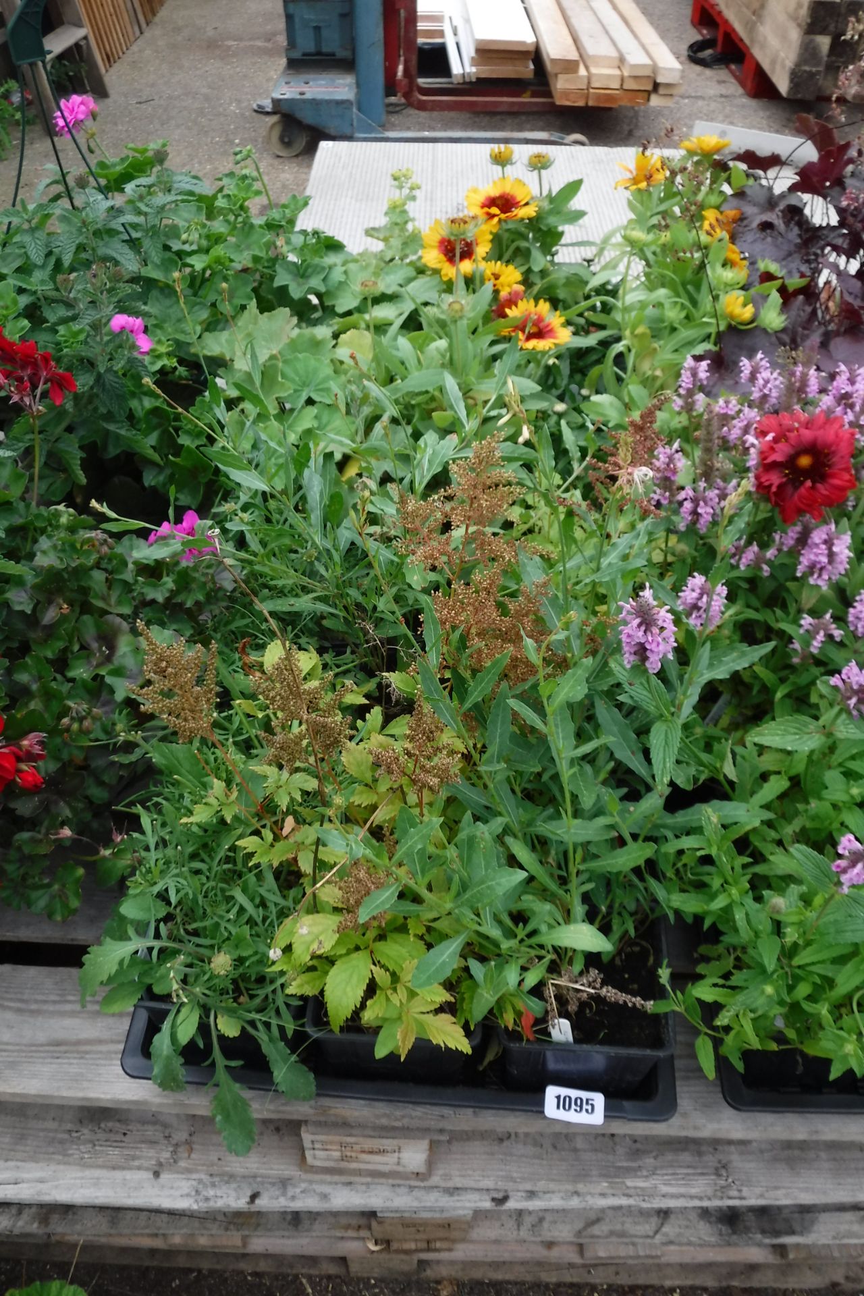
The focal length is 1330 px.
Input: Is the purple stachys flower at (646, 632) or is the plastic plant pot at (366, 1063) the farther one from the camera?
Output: The plastic plant pot
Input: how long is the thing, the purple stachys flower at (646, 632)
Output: About 5.5 centimetres
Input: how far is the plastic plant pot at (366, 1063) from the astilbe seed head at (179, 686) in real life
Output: About 33.3 centimetres
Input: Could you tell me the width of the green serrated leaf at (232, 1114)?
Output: About 2.7 centimetres
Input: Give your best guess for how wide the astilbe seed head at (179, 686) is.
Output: About 5.0 centimetres
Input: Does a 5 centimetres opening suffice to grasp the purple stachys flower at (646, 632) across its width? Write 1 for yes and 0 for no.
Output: 1
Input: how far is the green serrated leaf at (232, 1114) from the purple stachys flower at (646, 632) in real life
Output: About 44.3 centimetres
